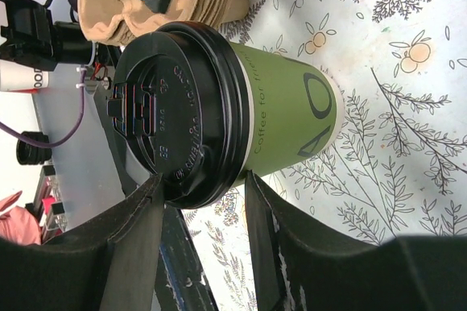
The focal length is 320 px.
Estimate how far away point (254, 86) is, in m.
0.137
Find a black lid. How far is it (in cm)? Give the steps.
Pixel: (178, 107)
Opposite edges: (149, 34), (221, 195)
Size in the image = √((221 − 149)² + (195 − 34)²) = 176 px
Real size ≈ 7.7 cm
Distance = focal length × real size / size in the image = 320 × 7.7 / 176 = 14.0 cm
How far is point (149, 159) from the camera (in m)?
0.155
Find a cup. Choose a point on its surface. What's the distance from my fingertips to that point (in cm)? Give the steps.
Where the fingertips would meet: at (206, 180), depth ≈ 14.9 cm
Cup: at (206, 109), depth ≈ 12.1 cm
Forward = object depth − fingertip depth = 12.1 − 14.9 = -2.8 cm
Right of the fingertips ≈ 0.0 cm
Down from the fingertips ≈ -3.0 cm
Distance = √(forward² + right² + down²) = √((-2.8)² + 0.0² + (-3.0)²) = 4.1 cm
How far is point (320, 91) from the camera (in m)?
0.177
